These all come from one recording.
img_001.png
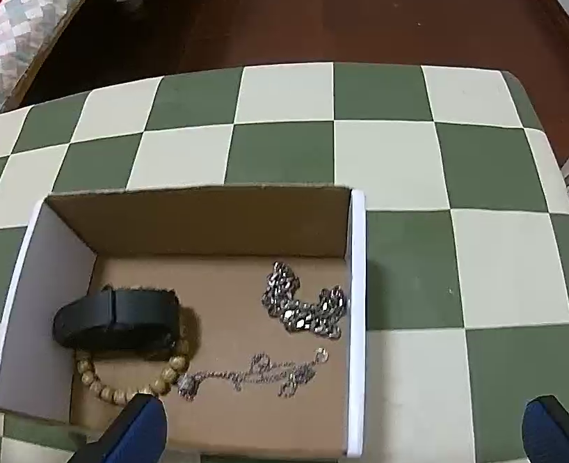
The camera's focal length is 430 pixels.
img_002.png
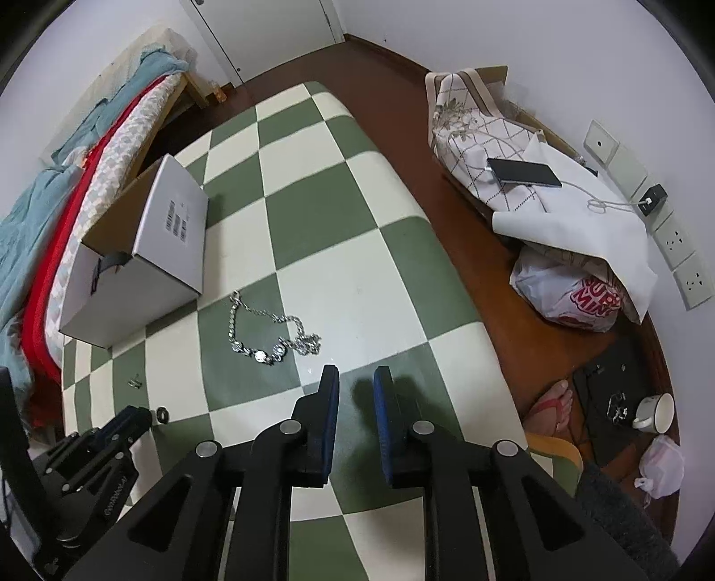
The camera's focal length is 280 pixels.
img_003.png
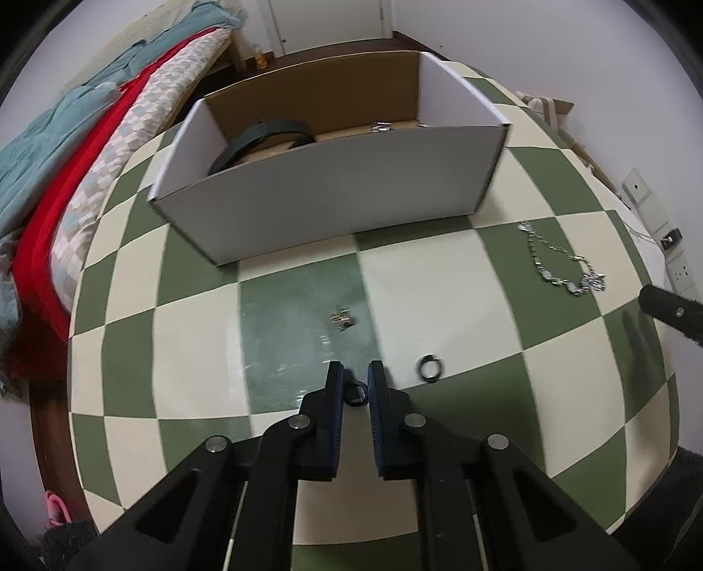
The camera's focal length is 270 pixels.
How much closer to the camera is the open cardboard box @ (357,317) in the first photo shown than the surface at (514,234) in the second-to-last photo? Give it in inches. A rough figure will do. 10 inches
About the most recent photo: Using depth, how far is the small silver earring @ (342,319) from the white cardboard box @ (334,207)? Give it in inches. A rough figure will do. around 2 inches
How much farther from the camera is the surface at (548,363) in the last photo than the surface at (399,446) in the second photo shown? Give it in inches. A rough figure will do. 2 inches
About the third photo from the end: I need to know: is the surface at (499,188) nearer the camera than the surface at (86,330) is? no
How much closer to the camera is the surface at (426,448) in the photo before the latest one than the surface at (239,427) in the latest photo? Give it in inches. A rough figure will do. 2 inches
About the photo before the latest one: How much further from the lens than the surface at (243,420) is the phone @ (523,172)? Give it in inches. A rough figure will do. around 11 inches
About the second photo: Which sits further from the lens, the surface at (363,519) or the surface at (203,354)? the surface at (203,354)
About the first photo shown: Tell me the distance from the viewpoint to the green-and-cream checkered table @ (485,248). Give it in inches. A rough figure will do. around 10 inches
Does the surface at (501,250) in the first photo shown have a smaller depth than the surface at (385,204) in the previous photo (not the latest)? no
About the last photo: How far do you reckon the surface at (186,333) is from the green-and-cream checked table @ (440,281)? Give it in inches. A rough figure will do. around 6 inches
